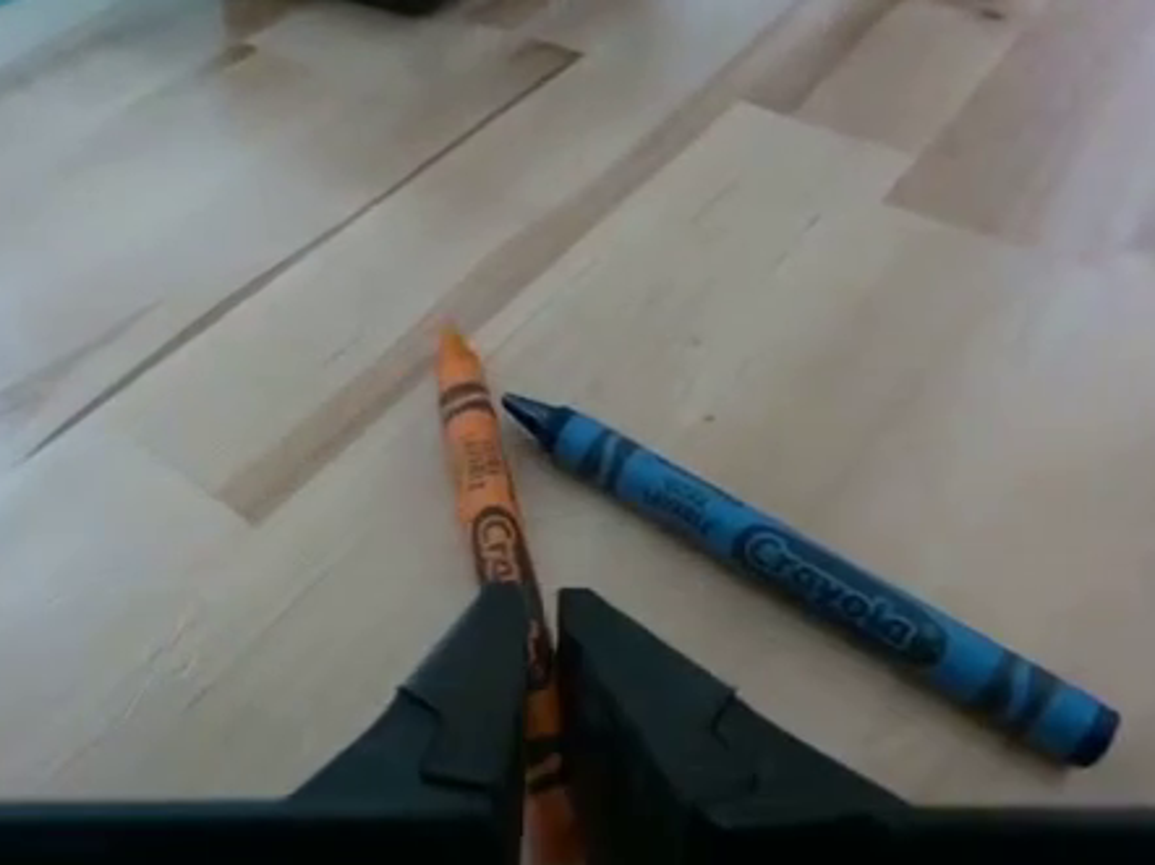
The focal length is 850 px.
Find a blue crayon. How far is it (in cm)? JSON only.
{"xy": [926, 641], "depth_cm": 9.8}
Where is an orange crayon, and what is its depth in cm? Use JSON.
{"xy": [487, 500], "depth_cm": 11.8}
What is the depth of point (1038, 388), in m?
0.127
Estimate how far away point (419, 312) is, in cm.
14.7
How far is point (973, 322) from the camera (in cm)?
13.6
